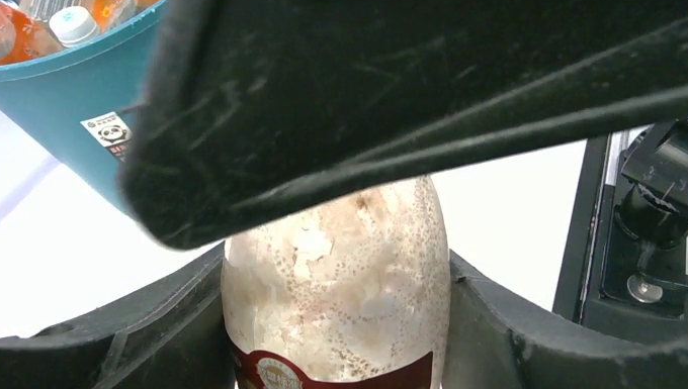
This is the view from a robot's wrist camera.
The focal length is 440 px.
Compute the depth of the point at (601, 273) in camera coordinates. 430 millimeters
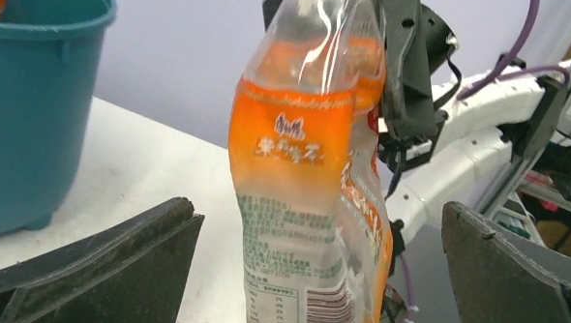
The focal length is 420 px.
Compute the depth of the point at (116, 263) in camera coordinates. 100 millimeters
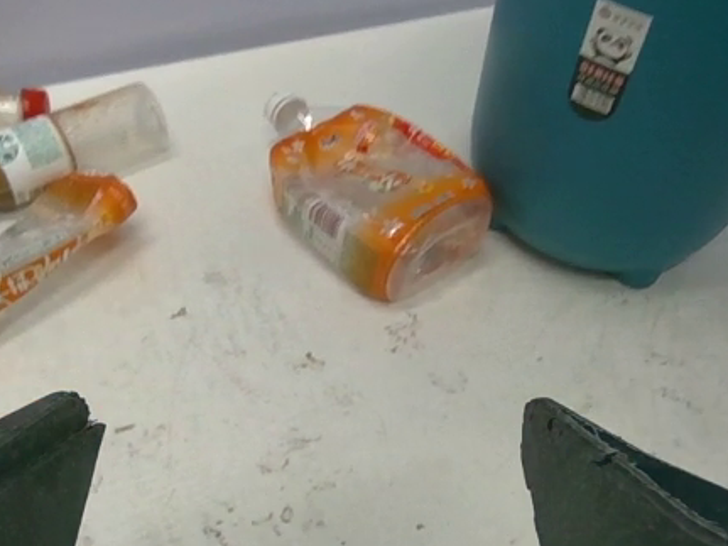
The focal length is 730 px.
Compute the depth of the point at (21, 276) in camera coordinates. 441 millimeters
